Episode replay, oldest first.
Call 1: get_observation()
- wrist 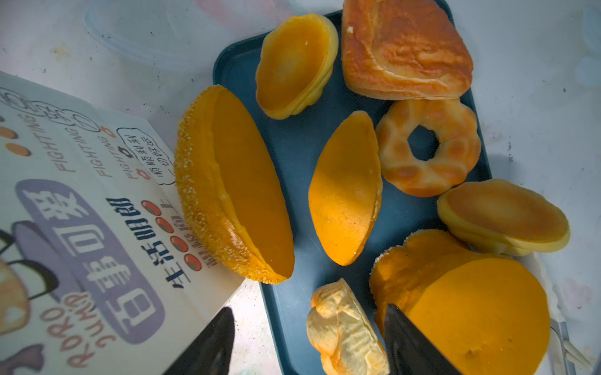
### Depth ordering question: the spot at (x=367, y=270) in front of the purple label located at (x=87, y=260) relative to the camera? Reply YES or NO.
NO

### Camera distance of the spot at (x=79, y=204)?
The camera is 119 mm from the spot at (x=79, y=204).

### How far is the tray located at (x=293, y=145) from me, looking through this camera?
Roughly 243 mm.

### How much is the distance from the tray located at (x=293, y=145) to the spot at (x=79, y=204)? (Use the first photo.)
Around 177 mm.

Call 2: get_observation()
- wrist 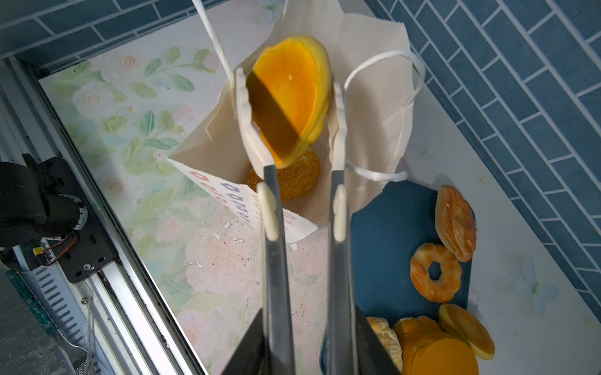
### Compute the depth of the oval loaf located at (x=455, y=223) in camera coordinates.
Close to 408 mm.

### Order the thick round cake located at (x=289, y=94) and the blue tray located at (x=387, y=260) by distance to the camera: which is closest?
Going with the thick round cake.

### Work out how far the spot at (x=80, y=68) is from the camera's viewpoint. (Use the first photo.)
253 mm, roughly.

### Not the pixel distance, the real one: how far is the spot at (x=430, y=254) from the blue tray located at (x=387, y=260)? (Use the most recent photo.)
Around 83 mm.

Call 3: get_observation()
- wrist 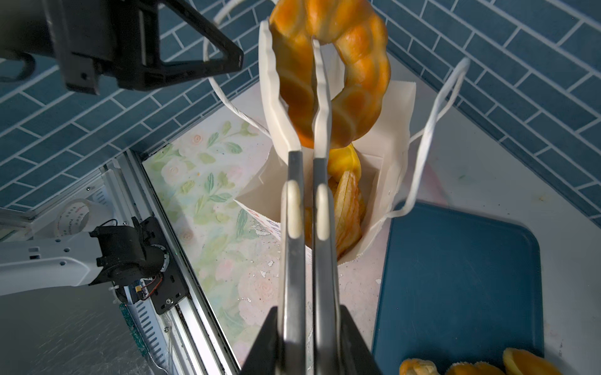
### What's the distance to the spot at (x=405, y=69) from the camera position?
Maybe 590 mm.

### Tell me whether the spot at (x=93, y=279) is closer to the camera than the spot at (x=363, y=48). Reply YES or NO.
NO

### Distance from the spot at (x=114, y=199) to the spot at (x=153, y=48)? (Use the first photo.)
About 208 mm, straight-line.

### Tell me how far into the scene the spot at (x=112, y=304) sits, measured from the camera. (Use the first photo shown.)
Close to 100 mm.

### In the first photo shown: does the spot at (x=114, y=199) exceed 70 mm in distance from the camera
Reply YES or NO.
YES

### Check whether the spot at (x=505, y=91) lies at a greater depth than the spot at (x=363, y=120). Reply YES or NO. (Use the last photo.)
YES

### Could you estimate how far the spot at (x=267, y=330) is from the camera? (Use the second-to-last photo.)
Its depth is about 70 mm.

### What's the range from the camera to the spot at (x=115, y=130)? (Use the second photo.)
The camera is 400 mm from the spot at (x=115, y=130).

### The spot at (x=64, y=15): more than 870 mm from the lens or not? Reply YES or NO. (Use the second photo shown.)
NO

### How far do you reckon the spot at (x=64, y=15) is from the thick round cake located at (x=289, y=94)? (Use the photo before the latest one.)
Straight line: 574 mm.

